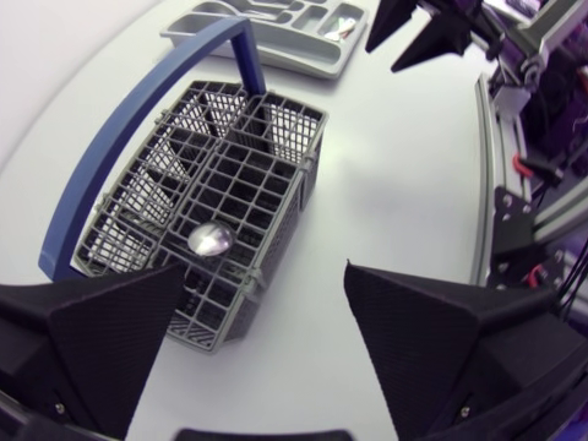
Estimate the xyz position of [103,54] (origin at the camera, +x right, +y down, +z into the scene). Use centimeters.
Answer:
(-47.1, -41.5, 48.3)

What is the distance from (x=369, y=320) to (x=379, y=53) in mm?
521

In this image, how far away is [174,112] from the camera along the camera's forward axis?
23.5 centimetres

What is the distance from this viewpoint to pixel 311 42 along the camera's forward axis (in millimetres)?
414

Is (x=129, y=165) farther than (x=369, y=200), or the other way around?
(x=369, y=200)

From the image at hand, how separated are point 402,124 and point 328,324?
29.9 centimetres

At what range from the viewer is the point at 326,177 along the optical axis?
13.57 inches

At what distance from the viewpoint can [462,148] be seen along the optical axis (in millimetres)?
365

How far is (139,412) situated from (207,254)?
0.245m

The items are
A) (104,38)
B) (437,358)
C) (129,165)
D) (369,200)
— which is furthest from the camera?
(104,38)

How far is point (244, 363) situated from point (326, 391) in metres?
0.092

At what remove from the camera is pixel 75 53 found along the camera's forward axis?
1.425 ft

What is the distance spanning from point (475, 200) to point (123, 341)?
1.356 ft

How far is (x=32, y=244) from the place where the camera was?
303 mm

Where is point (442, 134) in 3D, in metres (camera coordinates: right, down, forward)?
(0.236, -0.128, 0.374)

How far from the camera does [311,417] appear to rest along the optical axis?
0.241m

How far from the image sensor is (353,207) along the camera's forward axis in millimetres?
329

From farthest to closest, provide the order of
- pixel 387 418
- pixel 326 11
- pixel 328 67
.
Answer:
pixel 326 11 > pixel 328 67 > pixel 387 418

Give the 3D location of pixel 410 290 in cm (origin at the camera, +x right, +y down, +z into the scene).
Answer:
(3.1, 1.9, 6.8)

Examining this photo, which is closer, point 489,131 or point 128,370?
point 128,370

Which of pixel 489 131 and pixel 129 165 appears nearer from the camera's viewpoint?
pixel 129 165

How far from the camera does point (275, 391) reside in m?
0.252

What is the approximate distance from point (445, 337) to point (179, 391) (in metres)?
0.300
